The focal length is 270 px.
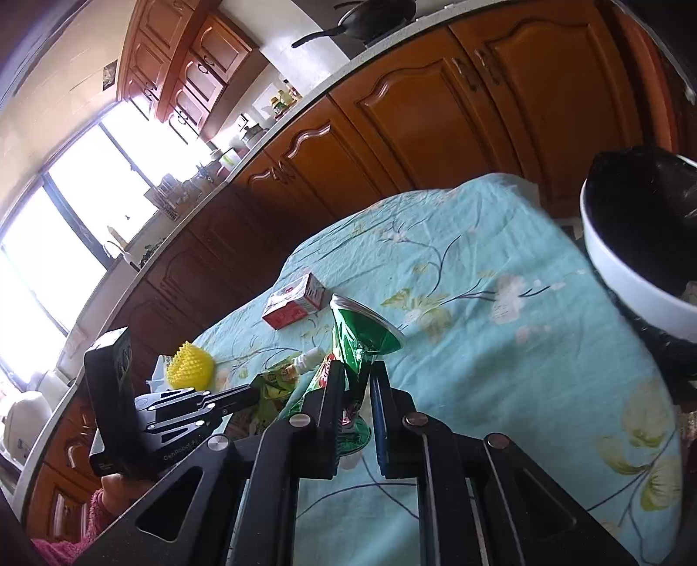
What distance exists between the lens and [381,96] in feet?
2.056

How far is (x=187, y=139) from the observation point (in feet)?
4.828

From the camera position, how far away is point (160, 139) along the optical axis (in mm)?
1398

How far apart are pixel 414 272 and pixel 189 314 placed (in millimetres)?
1296

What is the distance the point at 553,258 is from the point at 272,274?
1.489 meters

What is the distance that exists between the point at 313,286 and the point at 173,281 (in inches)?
45.68

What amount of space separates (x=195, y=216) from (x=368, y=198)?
0.913 metres

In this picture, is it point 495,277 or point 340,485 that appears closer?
point 340,485

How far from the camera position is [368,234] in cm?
39.2

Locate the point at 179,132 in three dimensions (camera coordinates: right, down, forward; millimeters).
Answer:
(-1322, -1262, 1419)

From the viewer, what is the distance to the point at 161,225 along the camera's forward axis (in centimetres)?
135.6

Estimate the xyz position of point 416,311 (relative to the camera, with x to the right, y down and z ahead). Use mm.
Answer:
(55, 11, 230)

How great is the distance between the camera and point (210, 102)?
1114 millimetres

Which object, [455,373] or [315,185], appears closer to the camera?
[455,373]

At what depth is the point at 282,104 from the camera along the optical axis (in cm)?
122.3

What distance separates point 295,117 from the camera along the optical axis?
80.3 cm

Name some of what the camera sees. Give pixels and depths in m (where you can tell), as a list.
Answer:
- crushed green soda can (357,335): 0.117 m
- black liner (627,261)

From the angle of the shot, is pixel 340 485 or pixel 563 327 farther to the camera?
pixel 340 485
